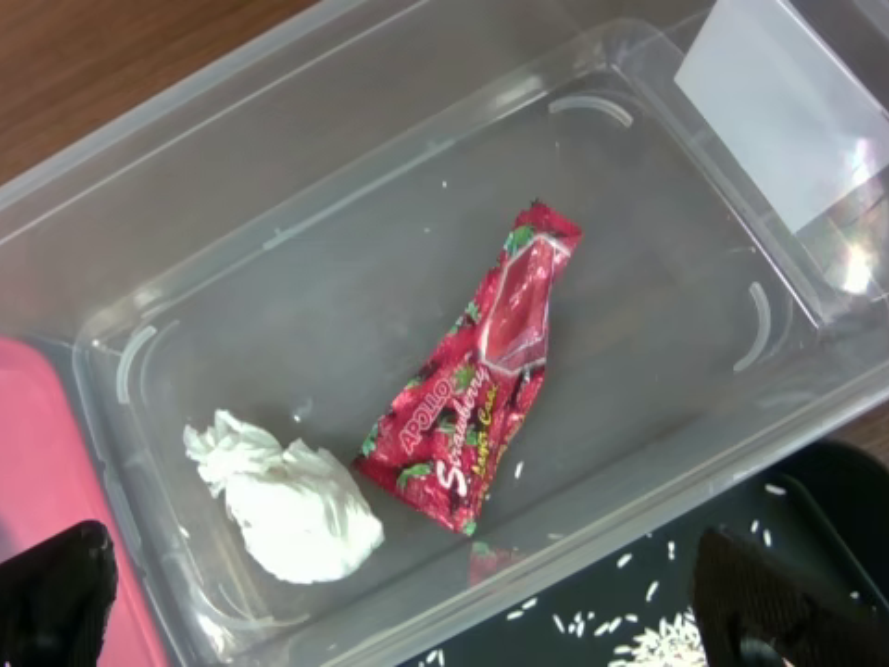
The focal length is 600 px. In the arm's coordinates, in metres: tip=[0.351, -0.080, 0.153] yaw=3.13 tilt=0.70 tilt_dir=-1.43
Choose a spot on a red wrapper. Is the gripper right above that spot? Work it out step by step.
Red wrapper: at (434, 447)
Going straight down, the gripper lands at: (453, 518)
Gap right in the image ≈ -0.007 m
Gap up in the image ≈ 0.028 m
Image right, in the arm's axes = (cos(yaw), sin(yaw)) = (cos(3.13), sin(3.13)) = (-1.000, 0.012)
Image up, in the arm's axes = (-sin(yaw), cos(yaw)) = (-0.012, -1.000)
Move = gap right * image right + gap up * image up = -0.007 * (-1.000, 0.012) + 0.028 * (-0.012, -1.000) = (0.007, -0.028) m
Goal = tip + move = (0.351, -0.080) + (0.007, -0.028) = (0.358, -0.108) m
Length of the move = sqrt(0.007^2 + (-0.028)^2) = 0.029 m
Lined up (within 0.02 m)? 0.029 >= 0.02, so no
